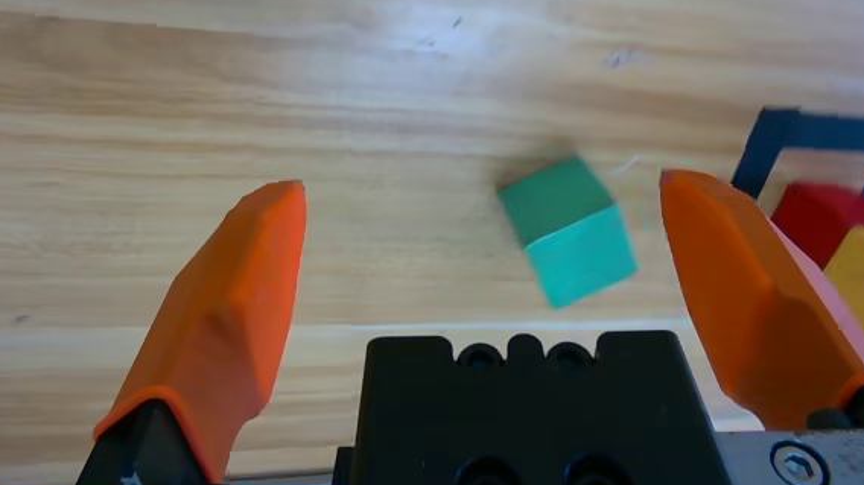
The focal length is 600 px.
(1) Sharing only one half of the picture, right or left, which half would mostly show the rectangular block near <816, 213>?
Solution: right
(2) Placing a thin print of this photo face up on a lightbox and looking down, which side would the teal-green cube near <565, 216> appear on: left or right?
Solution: right
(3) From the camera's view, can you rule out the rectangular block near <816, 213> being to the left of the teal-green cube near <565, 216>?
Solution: yes
